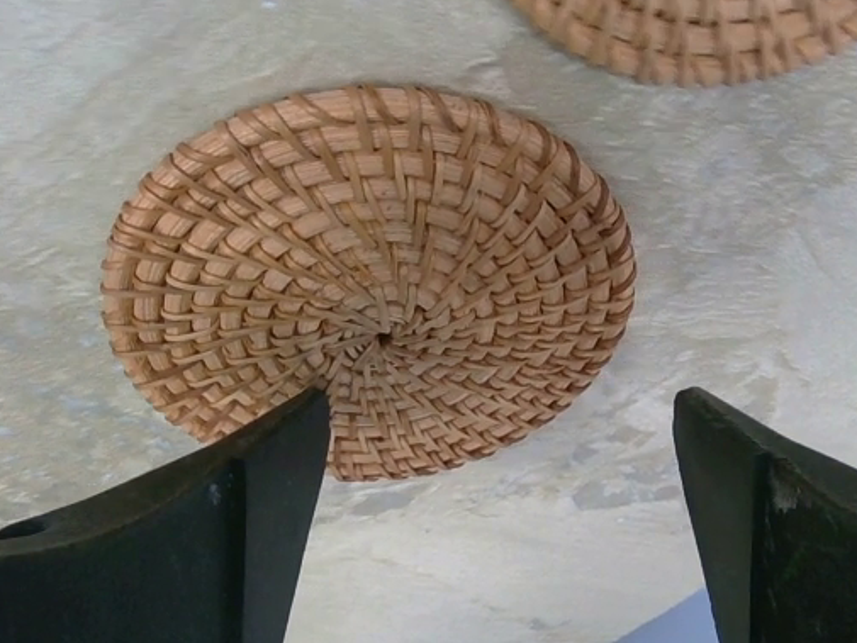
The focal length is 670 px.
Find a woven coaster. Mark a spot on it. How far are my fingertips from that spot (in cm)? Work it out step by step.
Where the fingertips would meet: pixel (498, 400), depth ≈ 15.0 cm
Woven coaster: pixel (403, 251), depth ≈ 12.8 cm
Forward = object depth − fingertip depth = 12.8 − 15.0 = -2.2 cm
Right of the fingertips ≈ -1.8 cm
Down from the fingertips ≈ -3.1 cm
Total distance = √(forward² + right² + down²) = √((-2.2)² + (-1.8)² + (-3.1)²) = 4.2 cm
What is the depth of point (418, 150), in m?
0.115
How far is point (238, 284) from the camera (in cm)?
12.6
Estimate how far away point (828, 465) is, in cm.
9.7
